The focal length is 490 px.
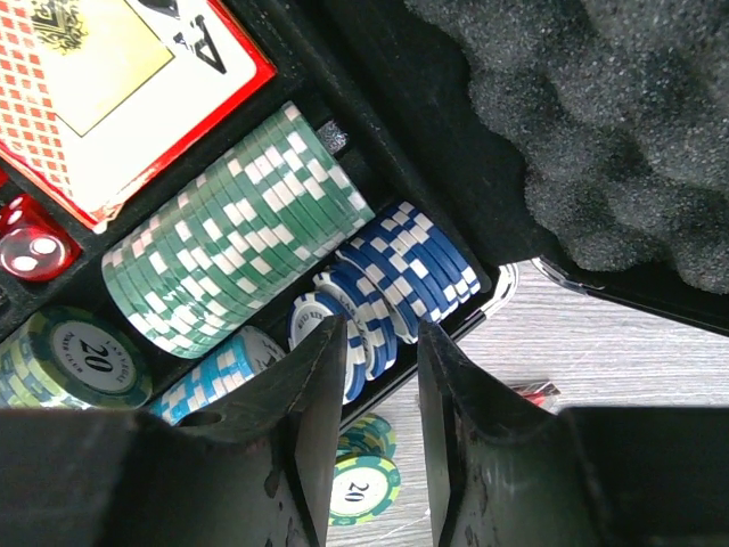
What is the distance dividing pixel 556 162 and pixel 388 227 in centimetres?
5.1

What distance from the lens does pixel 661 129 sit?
0.10m

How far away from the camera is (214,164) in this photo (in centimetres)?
13.4

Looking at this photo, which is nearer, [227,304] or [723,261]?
[723,261]

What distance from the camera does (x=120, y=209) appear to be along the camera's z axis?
137mm

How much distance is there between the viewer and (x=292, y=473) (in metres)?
0.07

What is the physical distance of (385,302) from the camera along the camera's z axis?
0.15 m

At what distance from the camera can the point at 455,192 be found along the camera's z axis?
0.14m

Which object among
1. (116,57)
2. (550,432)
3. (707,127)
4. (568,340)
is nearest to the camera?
(550,432)

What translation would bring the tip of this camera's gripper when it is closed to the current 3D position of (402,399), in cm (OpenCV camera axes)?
(1.3, 4.0, 7.4)

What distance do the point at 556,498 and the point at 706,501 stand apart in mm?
12

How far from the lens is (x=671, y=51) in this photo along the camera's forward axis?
0.278ft

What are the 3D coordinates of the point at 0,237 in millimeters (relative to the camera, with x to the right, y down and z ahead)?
(-94, -9, 131)

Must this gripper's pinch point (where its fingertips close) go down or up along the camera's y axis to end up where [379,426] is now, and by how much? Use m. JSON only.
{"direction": "down", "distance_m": 0.052}

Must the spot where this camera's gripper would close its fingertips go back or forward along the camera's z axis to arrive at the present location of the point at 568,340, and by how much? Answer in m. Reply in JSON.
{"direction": "forward", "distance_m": 0.084}

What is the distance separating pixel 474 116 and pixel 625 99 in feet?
0.13

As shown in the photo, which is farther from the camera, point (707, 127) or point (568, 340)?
point (568, 340)

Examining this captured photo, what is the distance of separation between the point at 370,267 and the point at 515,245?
47 mm

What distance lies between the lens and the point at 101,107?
12.3 centimetres

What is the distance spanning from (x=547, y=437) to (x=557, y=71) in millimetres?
91

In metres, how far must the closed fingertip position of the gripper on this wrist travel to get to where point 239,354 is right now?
0.04

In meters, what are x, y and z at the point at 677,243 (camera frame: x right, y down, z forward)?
(0.077, -0.007, 0.117)

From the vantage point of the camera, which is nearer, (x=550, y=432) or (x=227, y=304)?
(x=550, y=432)

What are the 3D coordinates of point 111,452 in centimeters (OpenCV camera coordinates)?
(-1.7, 1.2, 3.4)

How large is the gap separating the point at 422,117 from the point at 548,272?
0.07 meters

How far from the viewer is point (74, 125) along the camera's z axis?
12.4cm

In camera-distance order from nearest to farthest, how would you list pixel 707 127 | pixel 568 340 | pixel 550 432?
pixel 550 432, pixel 707 127, pixel 568 340
